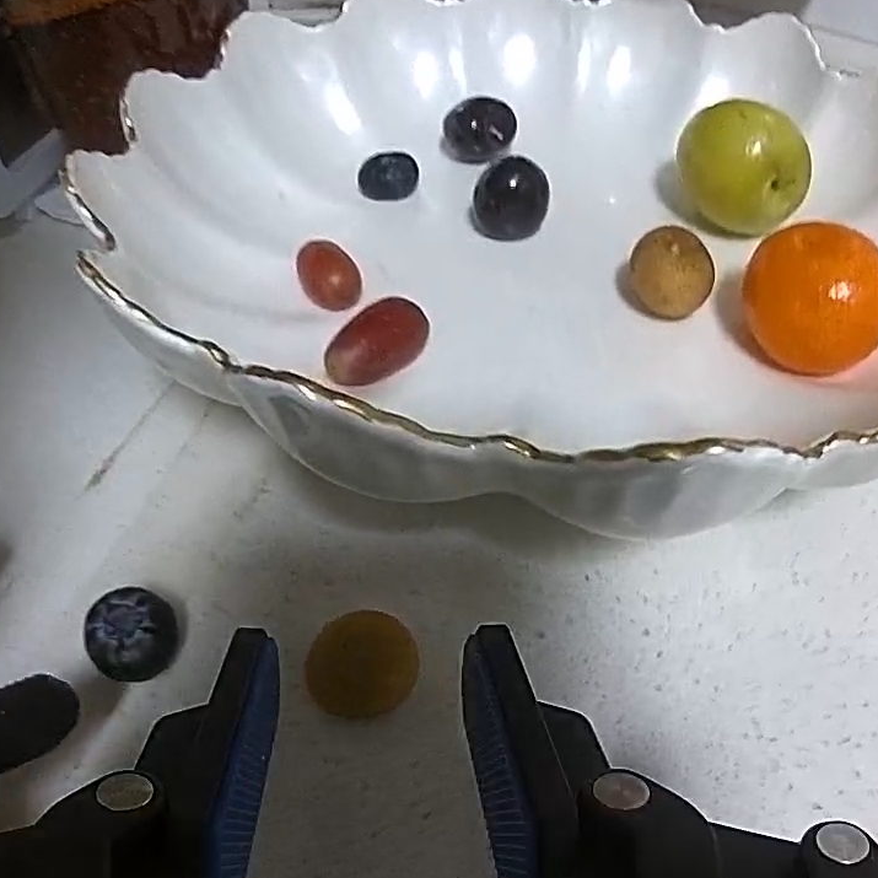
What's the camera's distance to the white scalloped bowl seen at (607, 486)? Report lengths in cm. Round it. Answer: Close to 11 cm.
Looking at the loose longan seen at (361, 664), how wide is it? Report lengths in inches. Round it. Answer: 1 in, roughly.
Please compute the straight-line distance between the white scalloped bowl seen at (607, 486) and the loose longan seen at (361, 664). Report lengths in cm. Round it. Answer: Approximately 6 cm.
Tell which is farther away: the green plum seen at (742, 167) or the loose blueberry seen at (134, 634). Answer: I think the green plum.
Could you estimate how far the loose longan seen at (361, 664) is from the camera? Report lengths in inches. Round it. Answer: 6 in or so.
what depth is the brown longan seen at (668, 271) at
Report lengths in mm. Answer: Around 200 mm.
